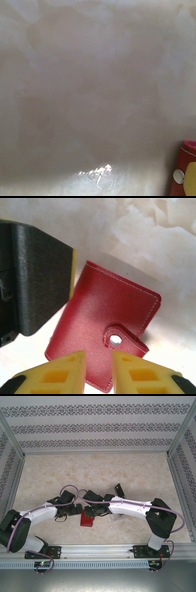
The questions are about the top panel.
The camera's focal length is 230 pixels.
Is the small bright glare at (94, 171) positioned to the left or right of the gripper in this frame? right
In this picture, how far from the camera is the small bright glare at (94, 171) in metres? approximately 0.106 m
